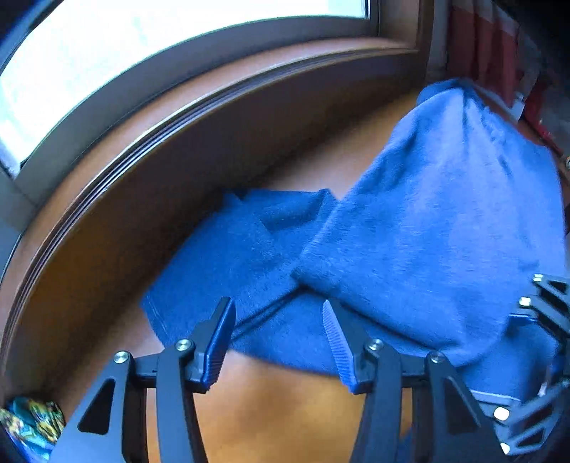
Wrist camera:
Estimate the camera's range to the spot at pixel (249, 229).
170mm

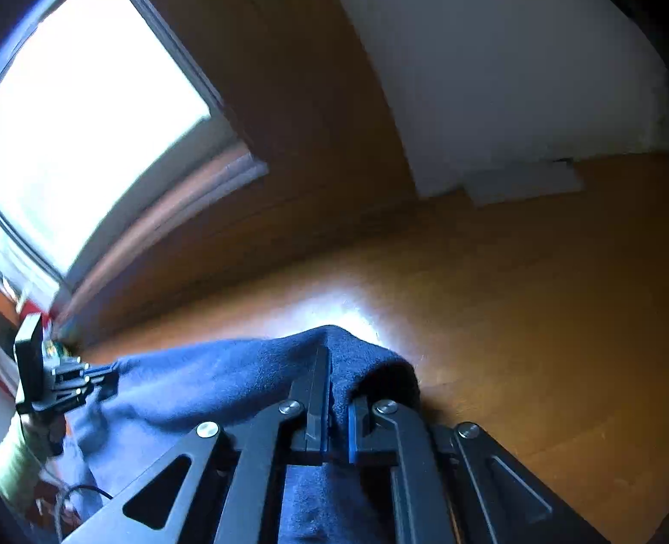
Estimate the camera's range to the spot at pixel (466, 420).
136mm

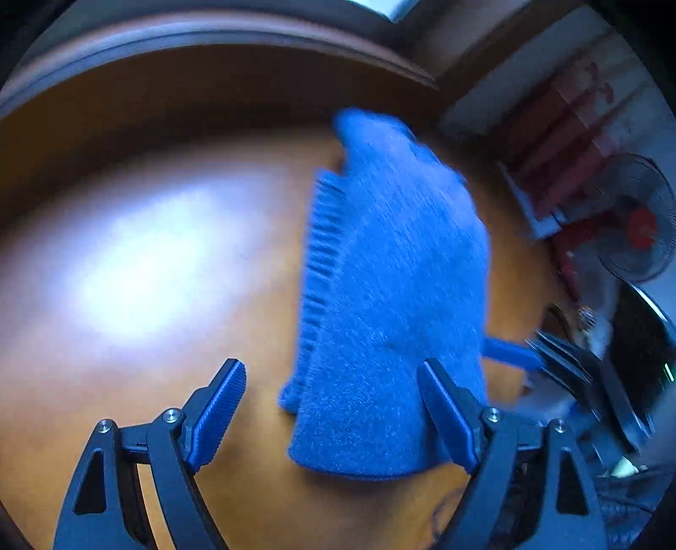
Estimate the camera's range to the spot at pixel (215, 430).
79mm

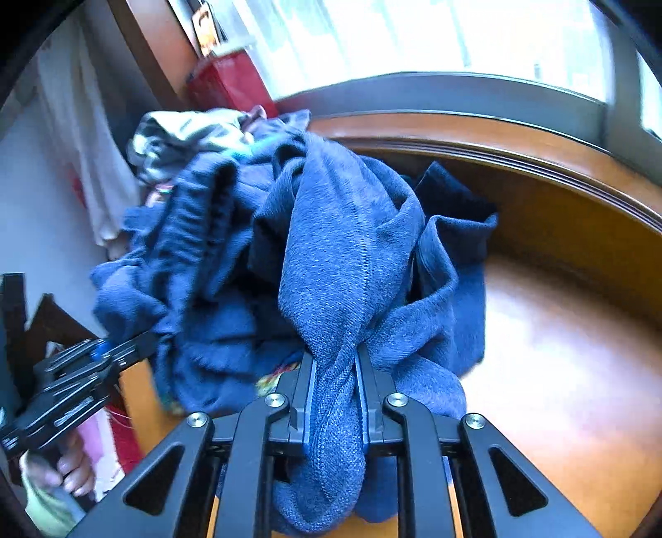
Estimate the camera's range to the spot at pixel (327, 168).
118mm

